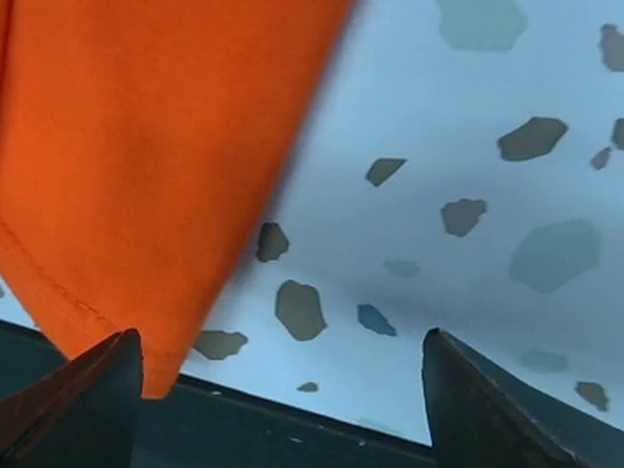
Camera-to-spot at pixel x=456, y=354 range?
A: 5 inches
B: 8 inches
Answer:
A: 5 inches
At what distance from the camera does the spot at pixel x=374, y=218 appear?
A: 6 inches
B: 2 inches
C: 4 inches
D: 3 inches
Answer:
A: 6 inches
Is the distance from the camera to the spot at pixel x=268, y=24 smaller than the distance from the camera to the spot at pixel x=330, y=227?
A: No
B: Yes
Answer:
B: Yes
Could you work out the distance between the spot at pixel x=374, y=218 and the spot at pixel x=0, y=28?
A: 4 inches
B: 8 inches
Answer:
A: 4 inches
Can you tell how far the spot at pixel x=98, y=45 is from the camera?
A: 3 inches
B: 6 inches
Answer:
B: 6 inches
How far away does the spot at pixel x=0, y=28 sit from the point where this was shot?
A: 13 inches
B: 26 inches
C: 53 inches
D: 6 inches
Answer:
D: 6 inches
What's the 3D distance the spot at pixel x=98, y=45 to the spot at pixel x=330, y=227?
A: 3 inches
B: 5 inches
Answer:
A: 3 inches
